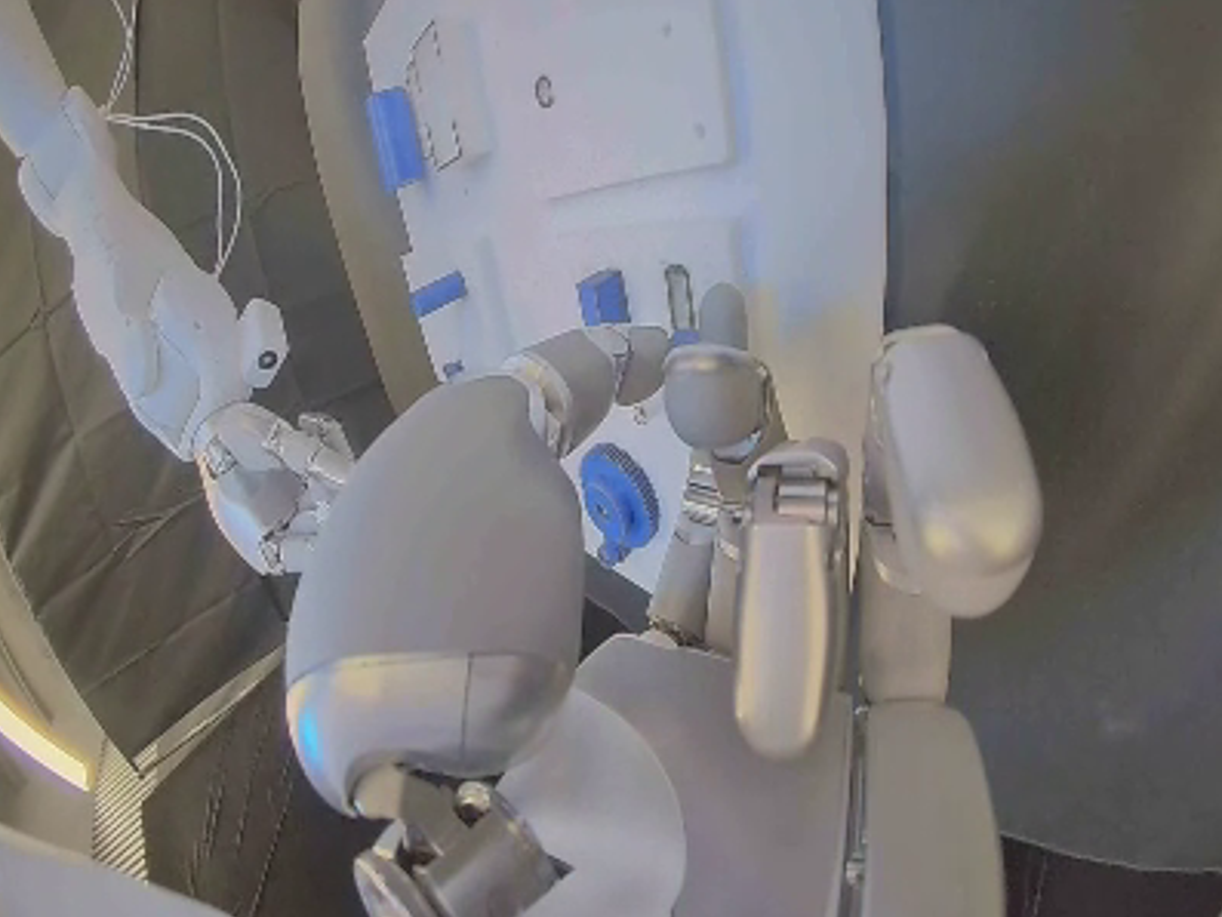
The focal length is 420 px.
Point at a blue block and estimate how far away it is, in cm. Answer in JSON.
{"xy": [392, 121], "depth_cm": 25.1}
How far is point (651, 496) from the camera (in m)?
0.236
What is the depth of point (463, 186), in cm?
25.3
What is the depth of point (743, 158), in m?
0.133
